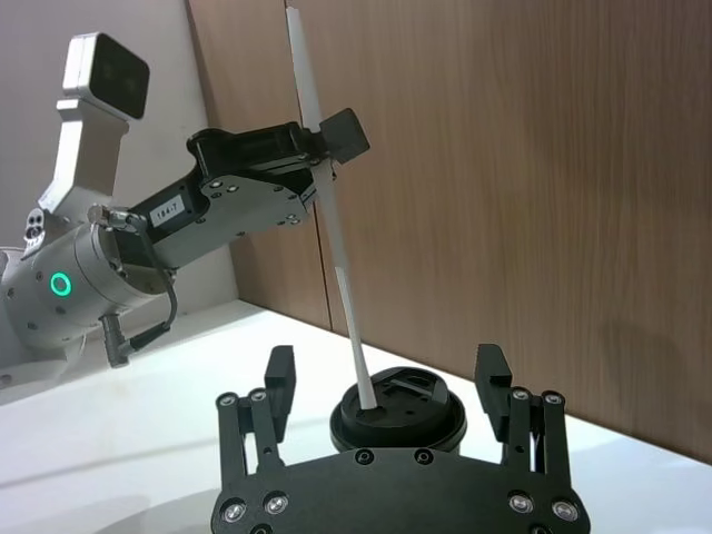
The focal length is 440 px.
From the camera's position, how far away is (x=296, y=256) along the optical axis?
745 millimetres

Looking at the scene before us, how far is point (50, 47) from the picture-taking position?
0.678 metres

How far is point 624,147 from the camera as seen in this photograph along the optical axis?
32.8cm

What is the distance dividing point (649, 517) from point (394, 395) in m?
0.199

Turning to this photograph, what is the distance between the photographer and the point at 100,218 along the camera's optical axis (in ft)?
0.772

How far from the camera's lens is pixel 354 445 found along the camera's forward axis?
26.6 centimetres

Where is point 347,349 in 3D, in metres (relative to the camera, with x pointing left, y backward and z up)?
(0.015, -0.641, -0.121)

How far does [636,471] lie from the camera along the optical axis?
0.344 meters

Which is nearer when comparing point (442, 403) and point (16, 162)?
point (442, 403)

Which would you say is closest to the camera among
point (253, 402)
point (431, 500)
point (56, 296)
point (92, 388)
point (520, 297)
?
point (431, 500)

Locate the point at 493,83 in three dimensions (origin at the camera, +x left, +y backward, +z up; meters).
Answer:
(-0.122, -0.394, 0.166)

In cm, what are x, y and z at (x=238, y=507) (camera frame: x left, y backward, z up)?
(3.0, -10.7, -6.0)

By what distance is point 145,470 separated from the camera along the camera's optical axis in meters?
0.434

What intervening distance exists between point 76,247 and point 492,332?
390mm

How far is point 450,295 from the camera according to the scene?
1.657 feet

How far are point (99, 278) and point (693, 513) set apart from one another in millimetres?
413

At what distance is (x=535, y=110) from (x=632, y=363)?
0.230 meters

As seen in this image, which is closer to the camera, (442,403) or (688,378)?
(442,403)

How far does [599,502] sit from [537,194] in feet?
0.822

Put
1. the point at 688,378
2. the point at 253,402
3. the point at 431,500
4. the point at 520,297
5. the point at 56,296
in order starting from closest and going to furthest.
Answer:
the point at 431,500 → the point at 253,402 → the point at 56,296 → the point at 688,378 → the point at 520,297

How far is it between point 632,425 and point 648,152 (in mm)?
234

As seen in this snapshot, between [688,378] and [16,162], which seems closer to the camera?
[688,378]

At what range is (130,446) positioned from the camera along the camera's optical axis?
47.5cm
